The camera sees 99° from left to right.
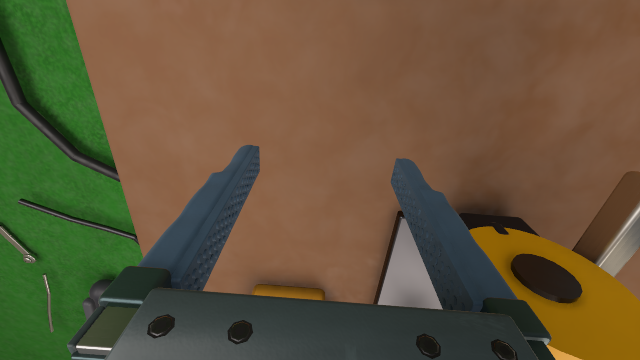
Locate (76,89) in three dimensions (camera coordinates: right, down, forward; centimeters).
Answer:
(-92.0, -34.2, 104.1)

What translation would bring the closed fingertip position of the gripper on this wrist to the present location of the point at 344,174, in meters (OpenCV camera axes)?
(0.022, 0.003, 0.131)

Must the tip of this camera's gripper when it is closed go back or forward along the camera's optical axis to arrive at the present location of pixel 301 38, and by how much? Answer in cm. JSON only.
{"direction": "forward", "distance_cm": 6.9}

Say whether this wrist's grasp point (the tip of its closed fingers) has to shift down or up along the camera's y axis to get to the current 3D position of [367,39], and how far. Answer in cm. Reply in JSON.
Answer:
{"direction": "up", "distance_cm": 11.1}

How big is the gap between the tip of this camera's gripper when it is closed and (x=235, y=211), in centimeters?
6.5

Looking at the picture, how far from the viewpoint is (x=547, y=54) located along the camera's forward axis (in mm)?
238

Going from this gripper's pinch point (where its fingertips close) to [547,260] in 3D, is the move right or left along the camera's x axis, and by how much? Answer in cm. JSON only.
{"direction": "right", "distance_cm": 14.7}

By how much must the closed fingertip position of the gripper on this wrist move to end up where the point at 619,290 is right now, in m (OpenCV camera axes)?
(0.181, 0.078, 0.002)

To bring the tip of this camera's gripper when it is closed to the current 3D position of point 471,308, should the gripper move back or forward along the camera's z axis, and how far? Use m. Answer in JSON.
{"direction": "back", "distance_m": 0.090}

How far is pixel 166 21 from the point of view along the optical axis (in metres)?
0.233

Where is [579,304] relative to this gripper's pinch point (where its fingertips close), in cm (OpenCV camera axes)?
(14.5, 8.1, -1.0)

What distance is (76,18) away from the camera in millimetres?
234

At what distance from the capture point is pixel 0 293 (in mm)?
1615

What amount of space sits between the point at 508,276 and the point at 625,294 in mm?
69

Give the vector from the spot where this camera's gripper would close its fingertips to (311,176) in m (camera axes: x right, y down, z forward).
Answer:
(-0.013, 0.006, 0.133)

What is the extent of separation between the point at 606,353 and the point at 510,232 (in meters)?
0.092

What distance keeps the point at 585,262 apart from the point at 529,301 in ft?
0.241

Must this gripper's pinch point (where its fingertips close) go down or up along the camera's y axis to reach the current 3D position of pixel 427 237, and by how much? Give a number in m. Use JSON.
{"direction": "down", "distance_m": 0.033}

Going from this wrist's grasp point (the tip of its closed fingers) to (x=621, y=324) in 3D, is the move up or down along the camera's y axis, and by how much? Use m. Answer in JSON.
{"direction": "down", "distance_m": 0.087}

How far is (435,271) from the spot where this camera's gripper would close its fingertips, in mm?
89
